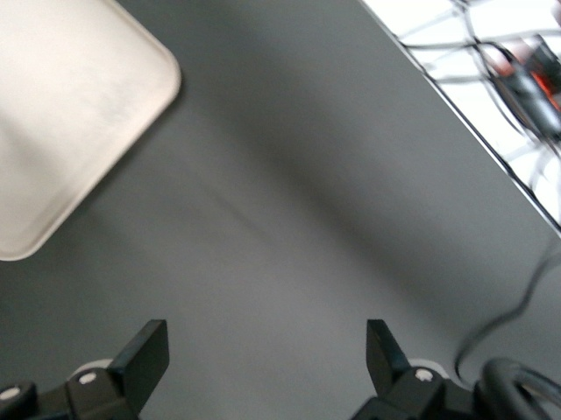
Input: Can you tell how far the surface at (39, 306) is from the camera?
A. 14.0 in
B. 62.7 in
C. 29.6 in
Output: A.
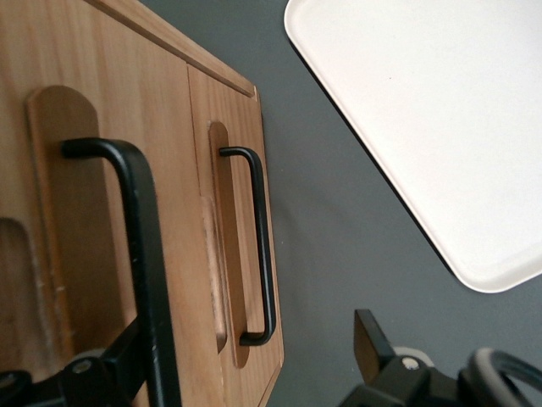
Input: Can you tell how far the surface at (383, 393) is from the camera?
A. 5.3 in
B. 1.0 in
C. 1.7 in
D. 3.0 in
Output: D.
